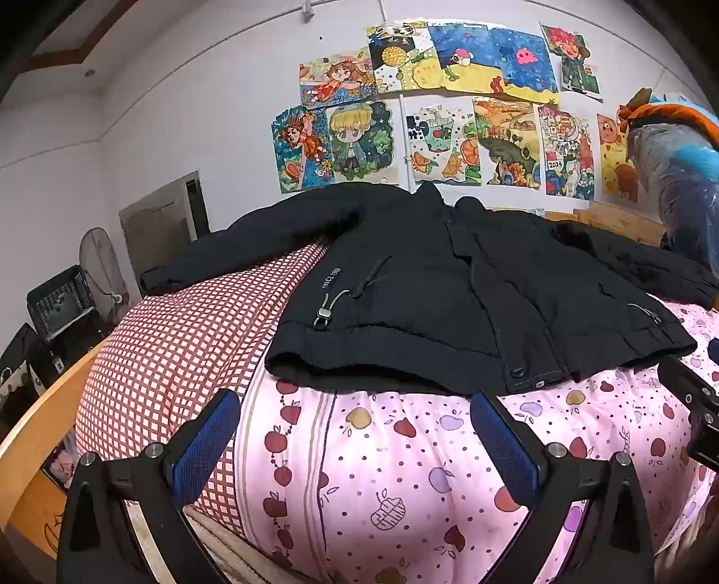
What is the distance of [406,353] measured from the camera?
0.674 feet

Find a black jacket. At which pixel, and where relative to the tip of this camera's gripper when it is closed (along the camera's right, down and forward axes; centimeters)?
(418,288), offset (6.2, -5.9, 13.4)

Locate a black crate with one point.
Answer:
[59, 301]

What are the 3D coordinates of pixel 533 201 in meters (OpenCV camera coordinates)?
(0.703, -0.440, 0.863)

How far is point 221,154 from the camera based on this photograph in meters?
1.064

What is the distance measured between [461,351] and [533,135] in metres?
1.067

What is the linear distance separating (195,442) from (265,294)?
25.5 centimetres

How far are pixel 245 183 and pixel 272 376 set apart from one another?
1.202 meters

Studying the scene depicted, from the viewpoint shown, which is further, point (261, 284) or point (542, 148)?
point (542, 148)

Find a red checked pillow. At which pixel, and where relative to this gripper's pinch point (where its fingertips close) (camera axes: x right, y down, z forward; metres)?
(180, 351), offset (-0.168, 0.002, 0.095)

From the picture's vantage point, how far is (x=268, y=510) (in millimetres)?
138

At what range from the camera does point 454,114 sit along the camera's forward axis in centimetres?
79.0

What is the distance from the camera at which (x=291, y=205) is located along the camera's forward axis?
476 millimetres

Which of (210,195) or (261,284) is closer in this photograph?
(261,284)

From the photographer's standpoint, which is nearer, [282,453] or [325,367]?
[282,453]

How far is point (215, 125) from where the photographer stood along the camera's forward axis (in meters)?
0.992

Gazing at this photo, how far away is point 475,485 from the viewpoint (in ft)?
0.429

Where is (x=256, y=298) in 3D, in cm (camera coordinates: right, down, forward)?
(-11.2, -1.6, 30.1)

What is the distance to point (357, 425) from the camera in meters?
0.177

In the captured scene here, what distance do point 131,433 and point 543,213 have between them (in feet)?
3.746
